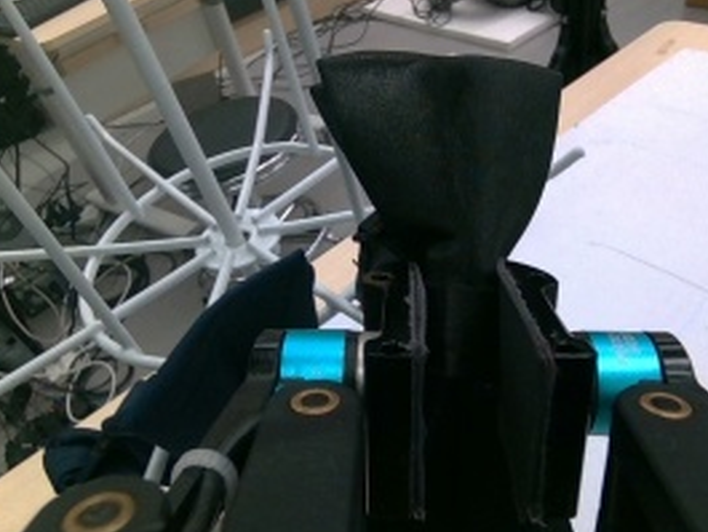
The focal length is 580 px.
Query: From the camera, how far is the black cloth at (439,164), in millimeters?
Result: That's 85 mm.
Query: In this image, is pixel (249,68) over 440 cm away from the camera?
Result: no
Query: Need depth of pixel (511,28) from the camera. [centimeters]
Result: 218.8 cm from the camera.
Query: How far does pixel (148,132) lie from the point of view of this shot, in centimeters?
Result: Looks like 230.1 cm.
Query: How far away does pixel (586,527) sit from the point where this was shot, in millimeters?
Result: 281 mm from the camera.
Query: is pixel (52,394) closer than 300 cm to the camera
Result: yes
